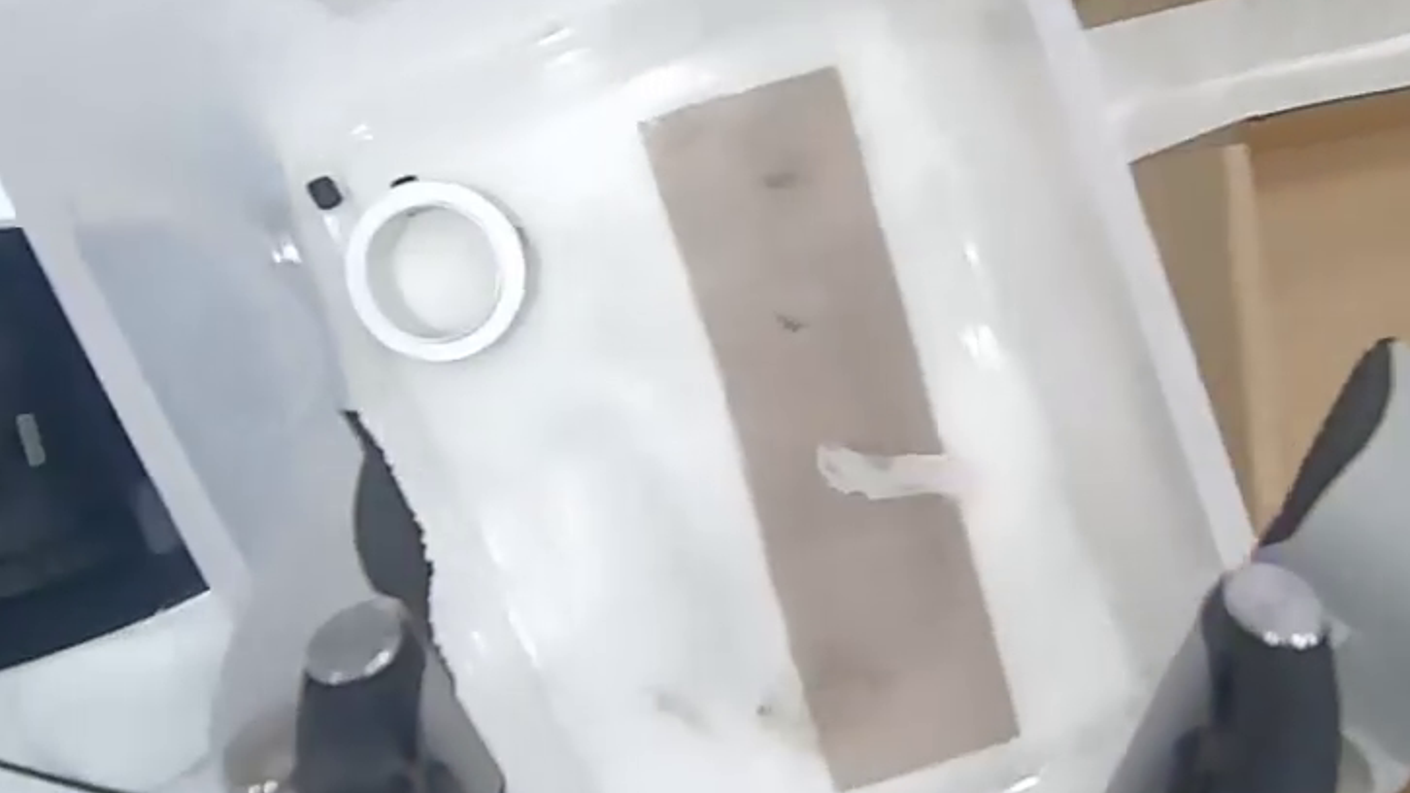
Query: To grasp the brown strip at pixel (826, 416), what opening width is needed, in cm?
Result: Somewhere near 5.8 cm.
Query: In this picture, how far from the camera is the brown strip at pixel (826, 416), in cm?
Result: It's 27.7 cm away.
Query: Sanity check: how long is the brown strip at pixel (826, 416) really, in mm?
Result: Somewhere around 213 mm.
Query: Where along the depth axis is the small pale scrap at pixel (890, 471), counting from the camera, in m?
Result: Roughly 0.281 m from the viewpoint.
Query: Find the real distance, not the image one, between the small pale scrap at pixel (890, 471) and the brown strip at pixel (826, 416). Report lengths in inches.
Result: About 1.0 in.
